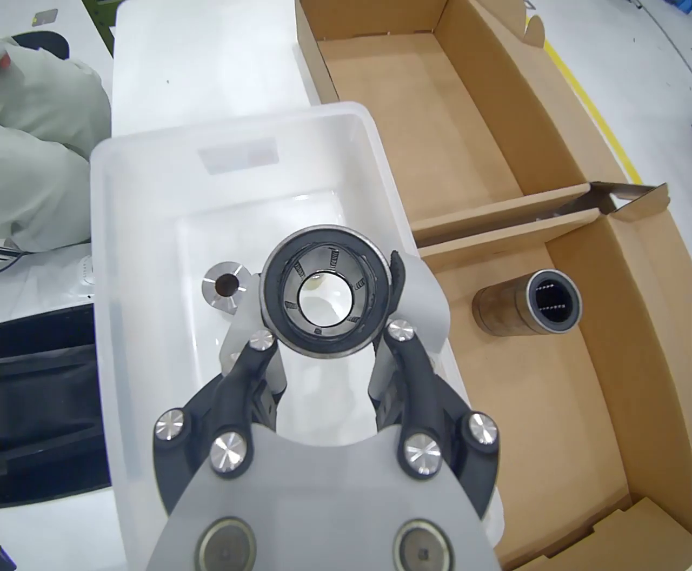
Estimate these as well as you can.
How far into the scene is the spot at pixel 121,487, counting from the camera? Tell me briefly.
12.2 cm or so.

What depth would a depth sensor at the camera report for the small flanged bush near 221,286? Tell me briefly.
Roughly 20.0 cm.

The spot at pixel 208,167 nearer to the lens than the spot at pixel 287,193?
Yep.

the depth at the spot at pixel 66,420? Tell me briefly.
The spot at pixel 66,420 sits about 44.2 cm away.

how far between the small flanged bush near 221,286 and the spot at pixel 66,420
Tell me briefly.
About 54.9 cm.

Report the depth value at the spot at pixel 271,125. Tell me briefly.
It's about 18.9 cm away.

Is the spot at pixel 336,208 further away from the camera than the spot at pixel 132,443?
Yep.

